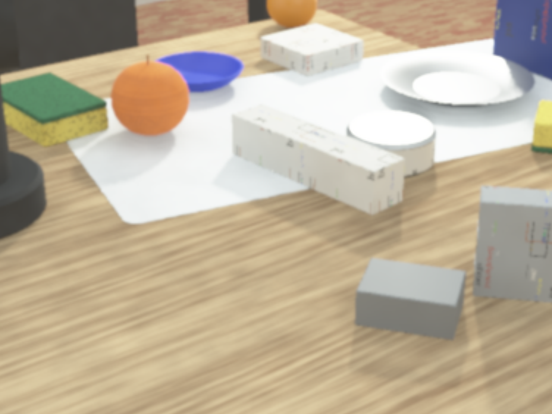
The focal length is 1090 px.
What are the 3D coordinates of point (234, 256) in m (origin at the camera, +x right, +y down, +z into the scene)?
(-0.033, 0.039, 0.863)

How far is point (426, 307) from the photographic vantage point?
0.748 meters

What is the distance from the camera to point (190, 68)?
1.231 m

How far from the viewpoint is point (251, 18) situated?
2939 millimetres

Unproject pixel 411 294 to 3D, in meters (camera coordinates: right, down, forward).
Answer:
(0.095, 0.061, 0.754)

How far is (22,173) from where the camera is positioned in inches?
36.16

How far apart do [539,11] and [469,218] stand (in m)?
0.389

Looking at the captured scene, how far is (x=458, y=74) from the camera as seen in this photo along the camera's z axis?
4.018 ft

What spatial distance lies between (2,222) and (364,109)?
16.61 inches

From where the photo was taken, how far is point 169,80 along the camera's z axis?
1044 millimetres

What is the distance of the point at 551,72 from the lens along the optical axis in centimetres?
121.4

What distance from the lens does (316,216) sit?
3.029 ft

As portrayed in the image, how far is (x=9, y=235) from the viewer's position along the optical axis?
892mm

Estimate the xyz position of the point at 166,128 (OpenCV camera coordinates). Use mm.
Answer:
(-106, -76, 1056)
